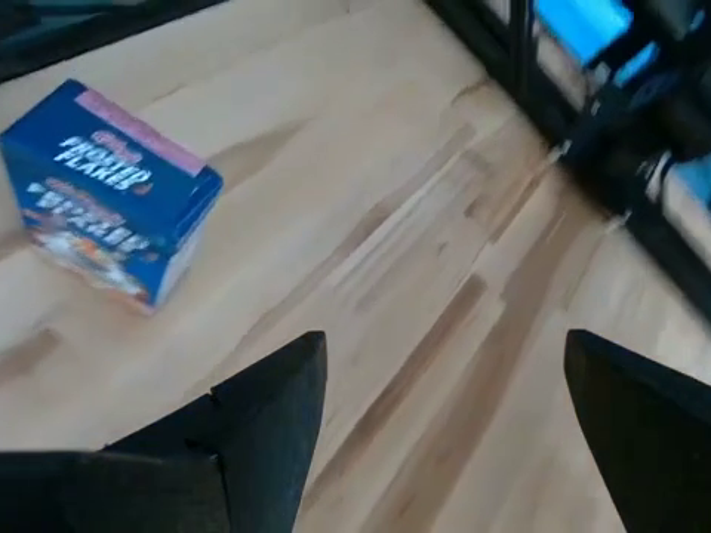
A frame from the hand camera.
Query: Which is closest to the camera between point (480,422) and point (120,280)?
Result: point (120,280)
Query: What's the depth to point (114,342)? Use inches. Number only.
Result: 11.7
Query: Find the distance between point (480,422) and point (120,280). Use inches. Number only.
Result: 10.8
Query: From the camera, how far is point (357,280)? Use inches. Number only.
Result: 14.8
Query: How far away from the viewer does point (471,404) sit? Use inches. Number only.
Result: 14.9
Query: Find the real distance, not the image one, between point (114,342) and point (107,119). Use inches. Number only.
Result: 5.6
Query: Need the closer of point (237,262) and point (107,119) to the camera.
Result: point (107,119)
